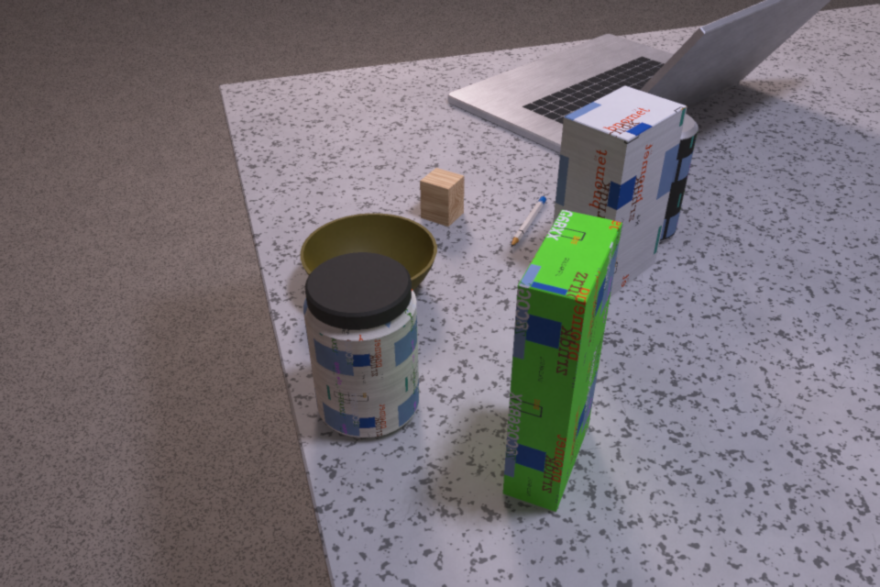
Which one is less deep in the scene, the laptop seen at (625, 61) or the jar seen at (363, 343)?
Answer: jar
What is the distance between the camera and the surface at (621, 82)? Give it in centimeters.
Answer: 108
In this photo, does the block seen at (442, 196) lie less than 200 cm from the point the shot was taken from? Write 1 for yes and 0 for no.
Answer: 1
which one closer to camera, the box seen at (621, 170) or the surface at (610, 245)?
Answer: surface at (610, 245)
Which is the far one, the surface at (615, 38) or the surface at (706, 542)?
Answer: surface at (615, 38)
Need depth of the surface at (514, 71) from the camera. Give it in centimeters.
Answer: 111
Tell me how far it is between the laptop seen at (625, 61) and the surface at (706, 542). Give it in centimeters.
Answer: 82
